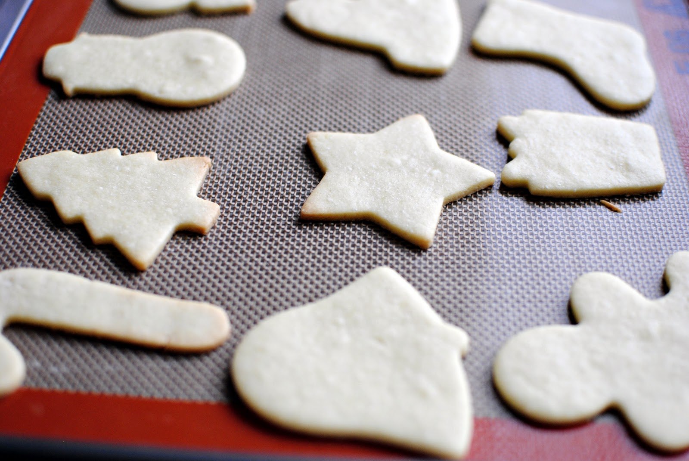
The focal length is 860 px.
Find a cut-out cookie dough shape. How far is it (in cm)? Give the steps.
Location: (361, 369)
Endpoints: (237, 350), (467, 385)
Apparent span = √((467 - 237)² + (385 - 350)²) = 233 px
Real span ≈ 7.3 cm
Depth = focal length × real span / apparent span = 860 × 7.3 / 233 = 26.9 cm
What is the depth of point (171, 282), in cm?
30.0
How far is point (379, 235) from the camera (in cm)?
31.5
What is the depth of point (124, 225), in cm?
30.6
